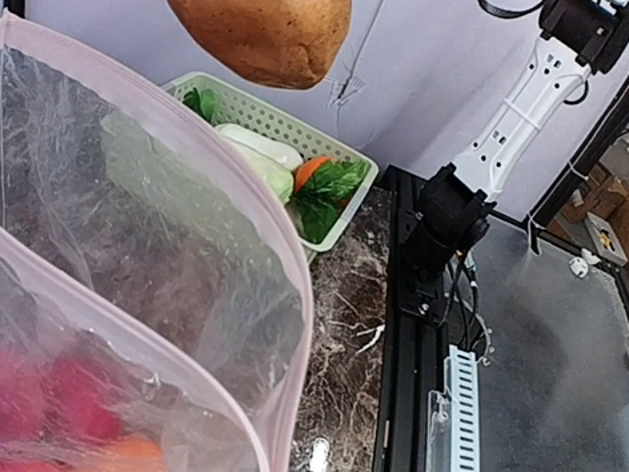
Of the pair the point at (97, 456) and the point at (596, 179), the one farther out is the point at (596, 179).
The distance from the camera to the point at (356, 135) is 74.9cm.
From where the picture was taken, the point at (365, 328) is about 50.3cm away.
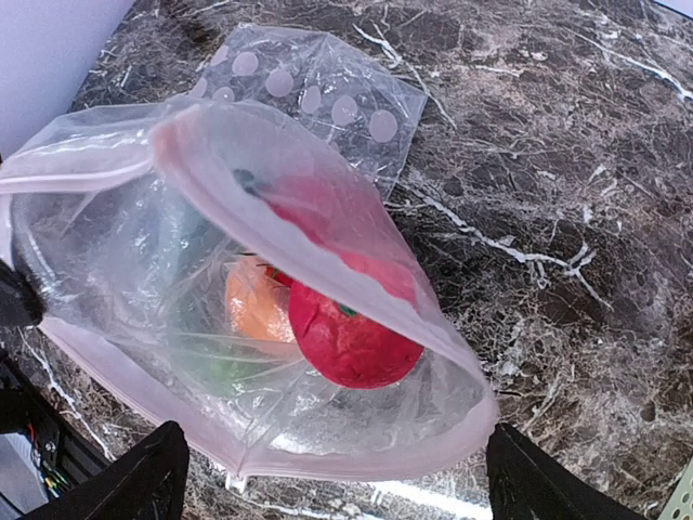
The distance from the camera to the point at (635, 223) is 23.6cm.
From where the picture was taken, the point at (495, 230) is about 26.7cm away.
